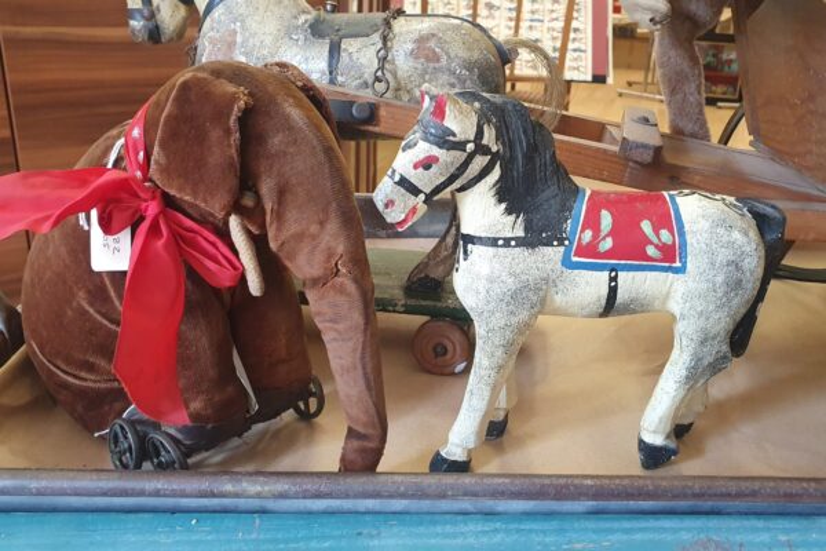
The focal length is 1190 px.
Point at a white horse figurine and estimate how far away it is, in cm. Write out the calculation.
Pixel: (578, 259)
Endpoints: (394, 165), (744, 345)
Apparent size = √((744 - 394)² + (345 - 165)²) = 394 px
Physical size ≈ 30.9 cm
Depth = focal length · physical size / apparent size = 1190 · 30.9 / 394 = 93.3 cm
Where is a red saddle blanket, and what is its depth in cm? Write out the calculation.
Pixel: (627, 233)
Endpoints: (569, 232), (684, 234)
Apparent size = √((684 - 569)² + (234 - 232)²) = 115 px
Physical size ≈ 9.1 cm
Depth = focal length · physical size / apparent size = 1190 · 9.1 / 115 = 94.2 cm
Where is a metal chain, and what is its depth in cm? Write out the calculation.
Pixel: (384, 53)
Endpoints: (377, 95), (393, 8)
Apparent size = √((393 - 377)² + (95 - 8)²) = 88 px
Physical size ≈ 8.5 cm
Depth = focal length · physical size / apparent size = 1190 · 8.5 / 88 = 114.9 cm
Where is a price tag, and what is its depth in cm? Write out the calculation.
Pixel: (109, 247)
Endpoints: (90, 212), (123, 270)
Apparent size = √((123 - 90)² + (270 - 212)²) = 67 px
Physical size ≈ 5.0 cm
Depth = focal length · physical size / apparent size = 1190 · 5.0 / 67 = 88.8 cm
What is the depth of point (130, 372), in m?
0.89
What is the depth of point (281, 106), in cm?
84.0
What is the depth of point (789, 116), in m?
1.16
